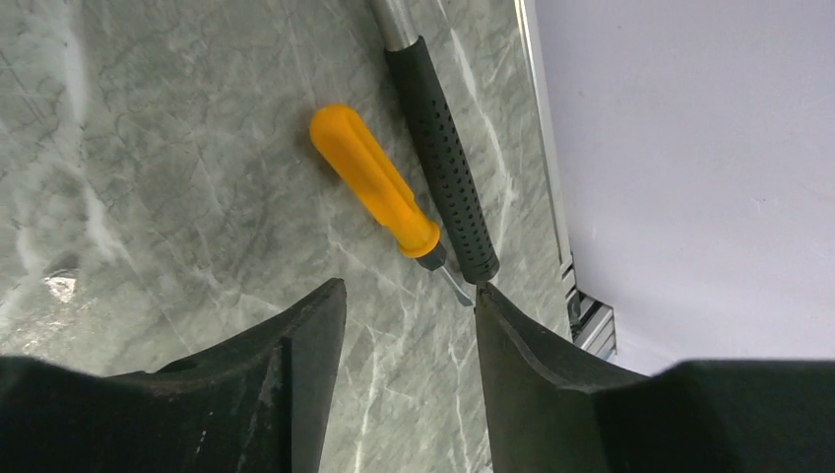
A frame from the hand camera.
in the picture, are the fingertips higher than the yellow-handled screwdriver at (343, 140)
no

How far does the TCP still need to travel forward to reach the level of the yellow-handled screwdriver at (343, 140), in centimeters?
3.2 cm

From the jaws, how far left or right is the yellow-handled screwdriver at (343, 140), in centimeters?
2.1 cm to the left

